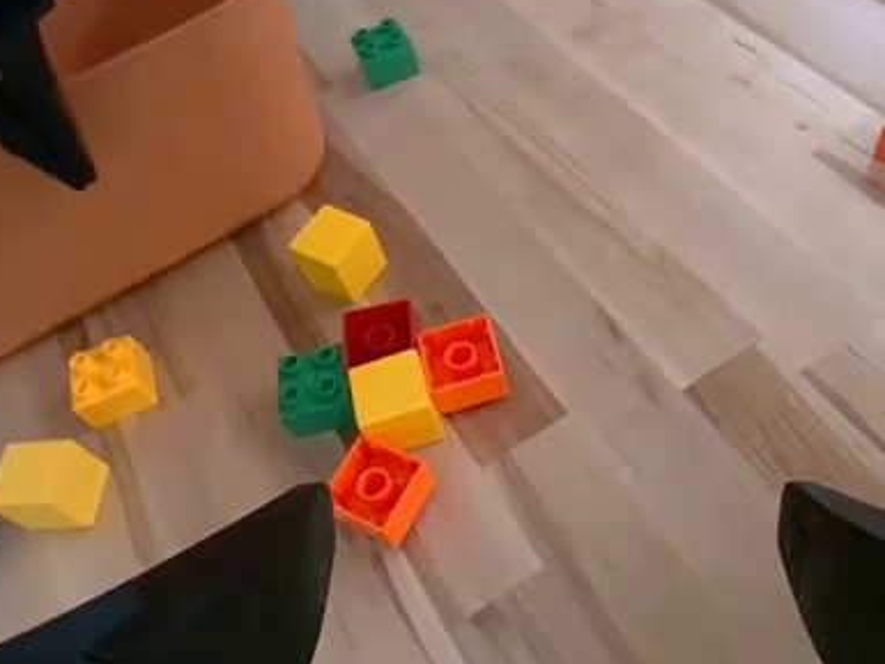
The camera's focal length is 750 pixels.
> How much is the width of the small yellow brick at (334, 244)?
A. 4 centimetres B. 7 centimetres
A
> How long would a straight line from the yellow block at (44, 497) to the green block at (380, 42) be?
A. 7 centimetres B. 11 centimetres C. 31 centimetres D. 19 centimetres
C
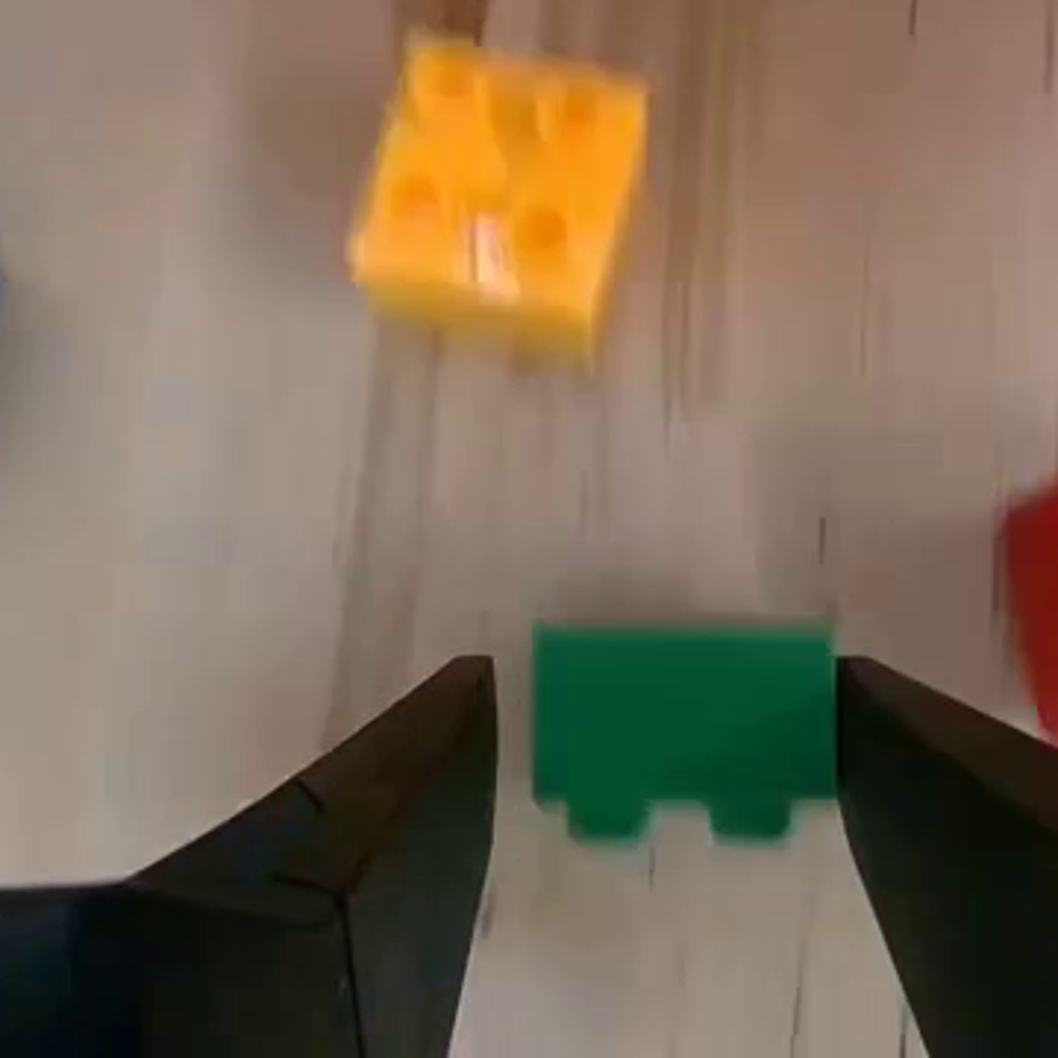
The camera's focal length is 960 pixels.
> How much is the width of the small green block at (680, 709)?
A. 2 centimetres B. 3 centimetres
A
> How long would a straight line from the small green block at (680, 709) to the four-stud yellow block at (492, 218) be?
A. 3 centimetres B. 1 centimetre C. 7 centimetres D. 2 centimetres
C
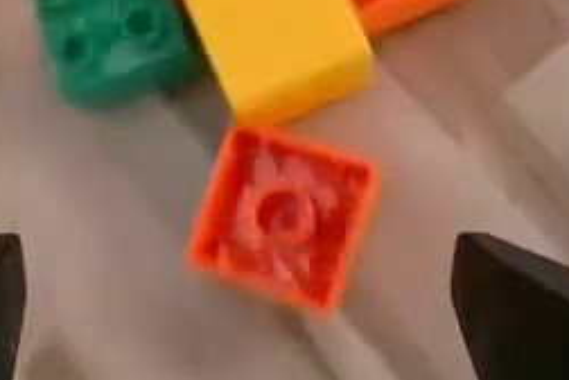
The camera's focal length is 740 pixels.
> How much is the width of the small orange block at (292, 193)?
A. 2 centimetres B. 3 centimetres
B
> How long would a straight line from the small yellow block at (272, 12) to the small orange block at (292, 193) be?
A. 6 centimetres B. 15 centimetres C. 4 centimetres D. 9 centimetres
C
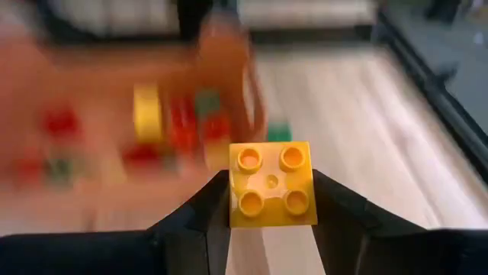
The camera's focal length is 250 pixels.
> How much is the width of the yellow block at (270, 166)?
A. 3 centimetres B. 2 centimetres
A
